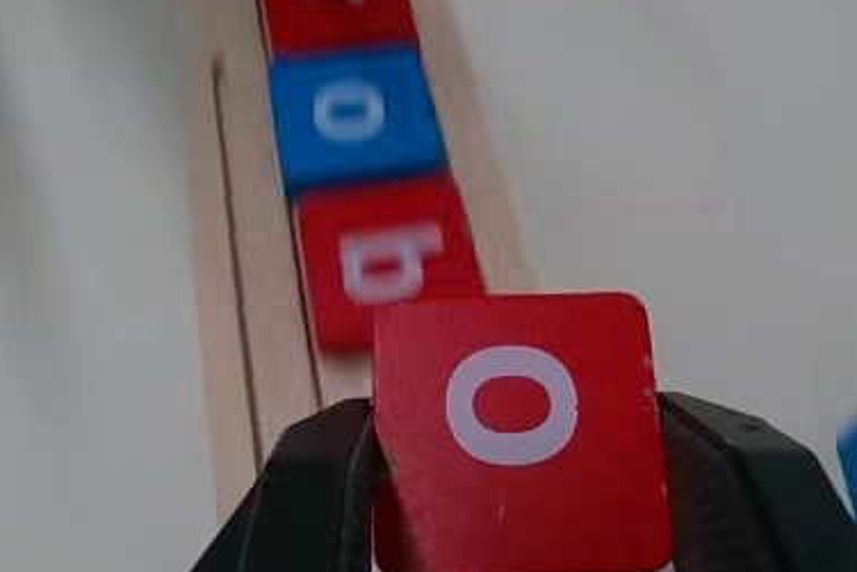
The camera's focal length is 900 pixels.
Tell me: the block seen at (513, 399) or the red tile seen at (381, 244), which is nearer the camera?
the block
Find the distance between the block seen at (513, 399) and the red tile seen at (381, 244).
7.7 cm
width of the blue tile seen at (352, 112)?
3.1 cm
What's the z-distance of the blue tile seen at (352, 112) from the camera?
17.8 cm
